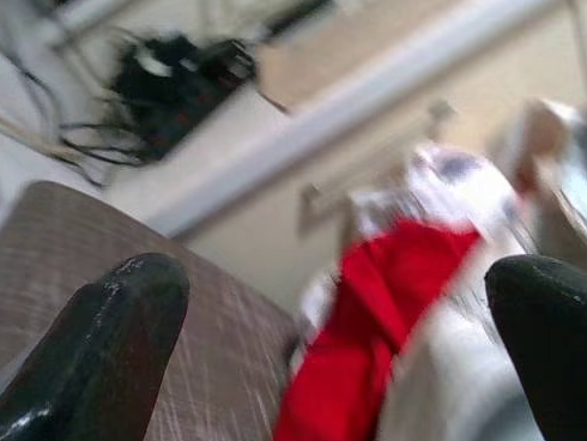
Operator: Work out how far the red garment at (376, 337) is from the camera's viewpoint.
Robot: 13.8 in
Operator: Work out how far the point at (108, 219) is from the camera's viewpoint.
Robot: 18.3 in
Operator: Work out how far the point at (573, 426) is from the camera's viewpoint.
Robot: 2.9 in
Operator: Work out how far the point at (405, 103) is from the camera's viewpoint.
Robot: 22.1 in
